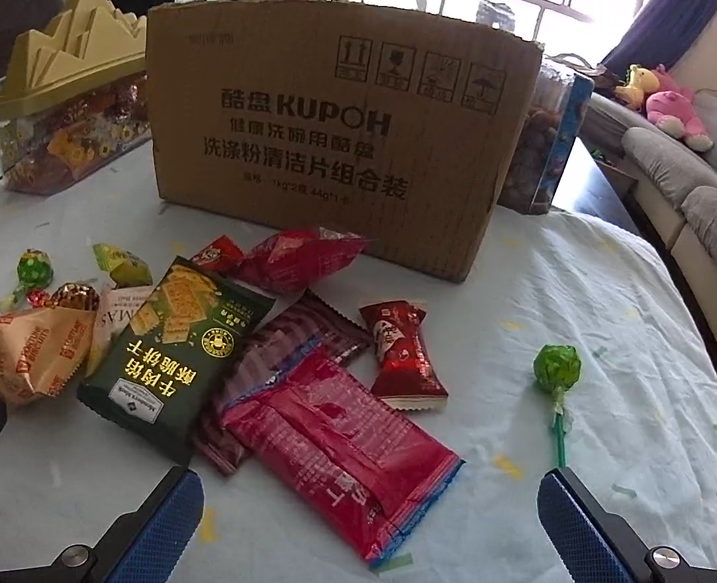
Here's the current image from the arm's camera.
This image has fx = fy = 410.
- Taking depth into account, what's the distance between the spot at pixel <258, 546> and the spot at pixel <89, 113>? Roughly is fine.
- 38 cm
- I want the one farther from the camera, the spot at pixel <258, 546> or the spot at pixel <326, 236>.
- the spot at pixel <326, 236>
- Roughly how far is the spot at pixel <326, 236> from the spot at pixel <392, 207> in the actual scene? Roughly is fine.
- 5 cm
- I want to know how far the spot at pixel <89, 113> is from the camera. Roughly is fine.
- 30 cm
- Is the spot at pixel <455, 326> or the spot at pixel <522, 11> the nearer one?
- the spot at pixel <455, 326>
